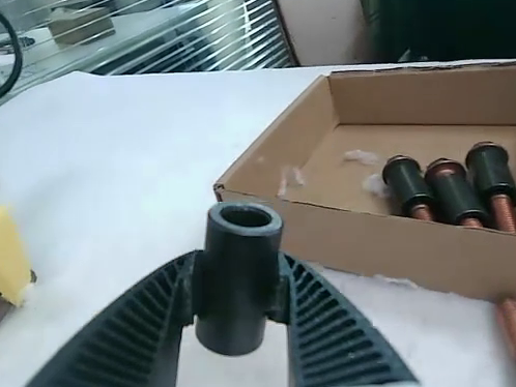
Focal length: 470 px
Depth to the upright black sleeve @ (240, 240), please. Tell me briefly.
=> Seen from the camera, the upright black sleeve @ (240, 240) lies at a depth of 11.3 cm.
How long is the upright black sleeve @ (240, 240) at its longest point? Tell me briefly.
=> The span of the upright black sleeve @ (240, 240) along its longest direction is 4.2 cm.
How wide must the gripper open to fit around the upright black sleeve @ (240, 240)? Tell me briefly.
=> The estimated width of the upright black sleeve @ (240, 240) is 2.2 cm.
